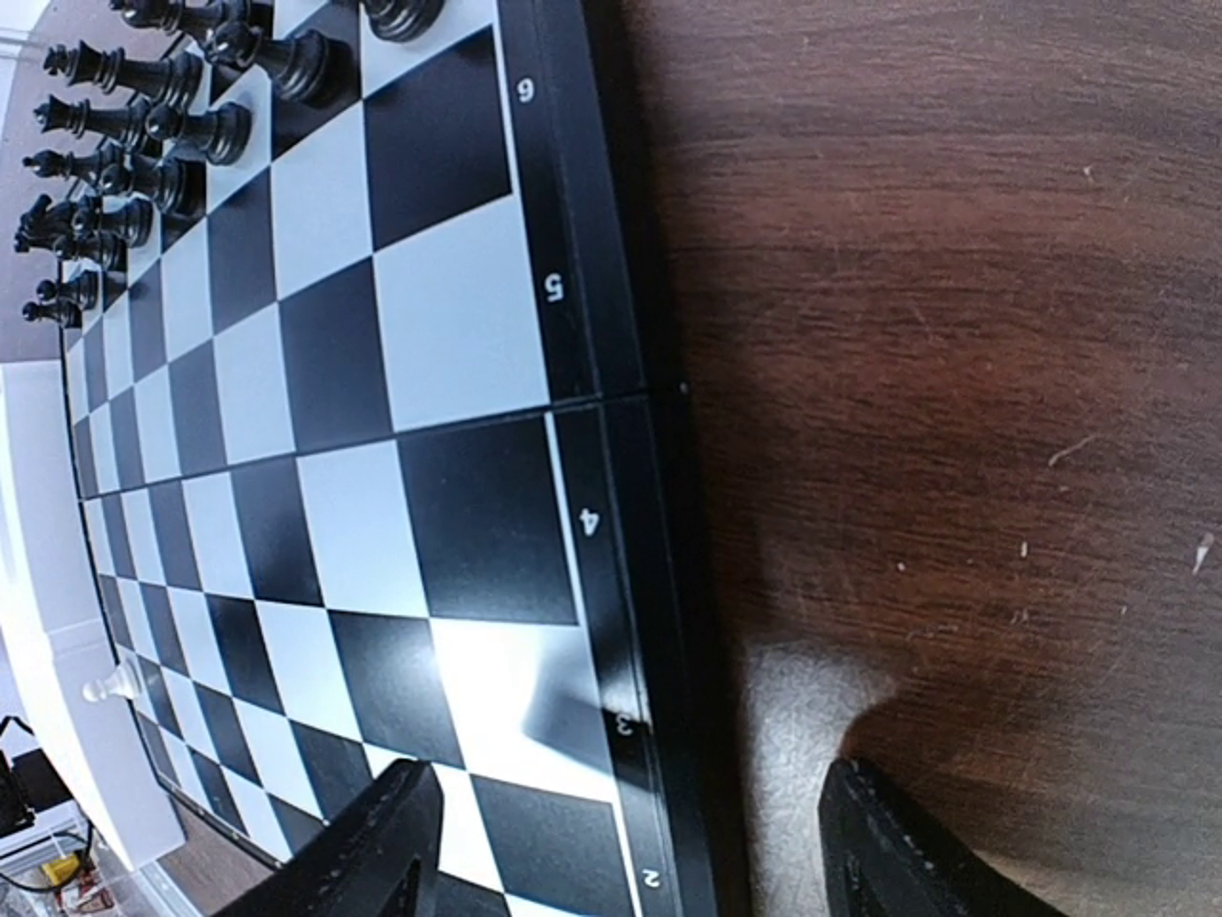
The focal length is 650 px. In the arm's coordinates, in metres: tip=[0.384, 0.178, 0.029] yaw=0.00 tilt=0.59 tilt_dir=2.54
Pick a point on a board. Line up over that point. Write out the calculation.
Board: at (375, 409)
Going straight down, the gripper lands at: (635, 797)
Gap right in the image ≈ -0.049 m
Gap up in the image ≈ 0.061 m
Image right, in the arm's axes = (cos(yaw), sin(yaw)) = (cos(0.00), sin(0.00)) = (1.000, 0.000)
Image up, in the arm's axes = (-sin(yaw), cos(yaw)) = (0.000, 1.000)
Move = gap right × image right + gap up × image up = -0.049 × (1.000, 0.000) + 0.061 × (0.000, 1.000) = (-0.049, 0.061) m
New position = tip + move = (0.384, 0.178) + (-0.049, 0.061) = (0.335, 0.239) m
Distance to move = √((-0.049)² + 0.061²) = 0.078 m
Lined up to begin with (within 0.02 m)? 0.078 ≥ 0.02, so no
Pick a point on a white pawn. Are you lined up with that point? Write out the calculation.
White pawn: at (121, 682)
Going straight down, the gripper lands at: (635, 797)
Gap right in the image ≈ -0.236 m
Gap up in the image ≈ -0.047 m, ignoring height (the point only appears above the landing spot because of the viewpoint)
Image right, in the arm's axes = (cos(yaw), sin(yaw)) = (cos(0.00), sin(0.00)) = (1.000, 0.000)
Image up, in the arm's axes = (-sin(yaw), cos(yaw)) = (0.000, 1.000)
Move = gap right × image right + gap up × image up = -0.236 × (1.000, 0.000) + (-0.047) × (0.000, 1.000) = (-0.236, -0.047) m
New position = tip + move = (0.384, 0.178) + (-0.236, -0.047) = (0.148, 0.131) m
Distance to move = √((-0.236)² + (-0.047)²) = 0.241 m
Lined up (within 0.02 m)? 0.241 ≥ 0.02, so no
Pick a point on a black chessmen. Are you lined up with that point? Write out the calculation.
Black chessmen: at (167, 81)
Going straight down, the gripper lands at: (635, 797)
Gap right in the image ≈ -0.131 m
Gap up in the image ≈ 0.155 m
Image right, in the arm's axes = (cos(yaw), sin(yaw)) = (cos(0.00), sin(0.00)) = (1.000, 0.000)
Image up, in the arm's axes = (-sin(yaw), cos(yaw)) = (0.000, 1.000)
Move = gap right × image right + gap up × image up = -0.131 × (1.000, 0.000) + 0.155 × (0.000, 1.000) = (-0.131, 0.155) m
New position = tip + move = (0.384, 0.178) + (-0.131, 0.155) = (0.253, 0.333) m
Distance to move = √((-0.131)² + 0.155²) = 0.203 m
Lined up (within 0.02 m)? 0.203 ≥ 0.02, so no
